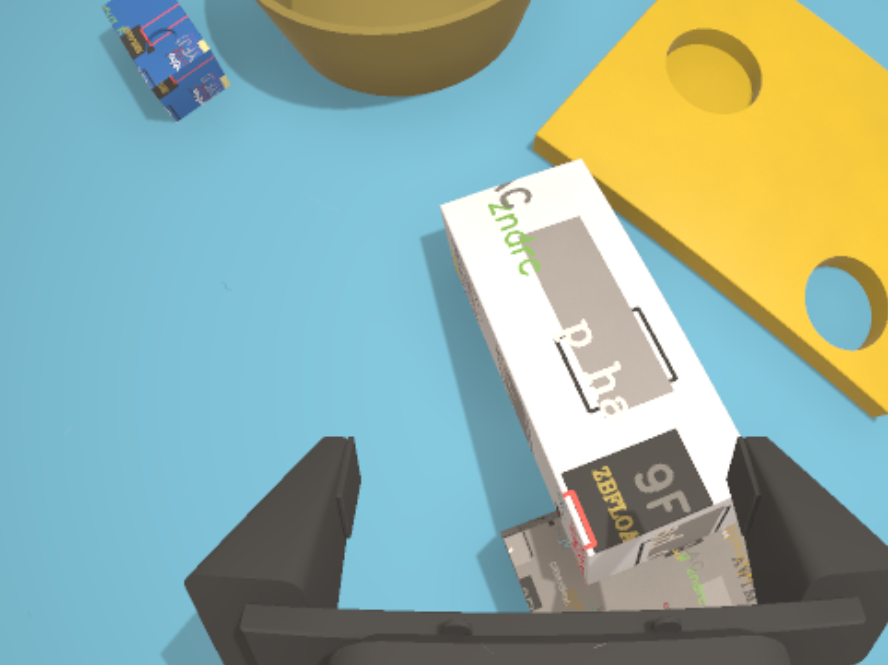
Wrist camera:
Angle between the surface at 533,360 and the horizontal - 21 degrees
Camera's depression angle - 78 degrees
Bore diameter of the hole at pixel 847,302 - 4.4cm
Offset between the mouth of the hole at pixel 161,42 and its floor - 0.3cm
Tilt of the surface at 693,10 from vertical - 90 degrees
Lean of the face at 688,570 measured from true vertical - 90 degrees
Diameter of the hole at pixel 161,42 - 1.6cm
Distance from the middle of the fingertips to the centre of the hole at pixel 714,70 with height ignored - 21.0cm
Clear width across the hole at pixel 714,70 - 4.9cm
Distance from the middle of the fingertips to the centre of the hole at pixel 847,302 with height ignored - 16.8cm
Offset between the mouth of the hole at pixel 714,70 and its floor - 1.5cm
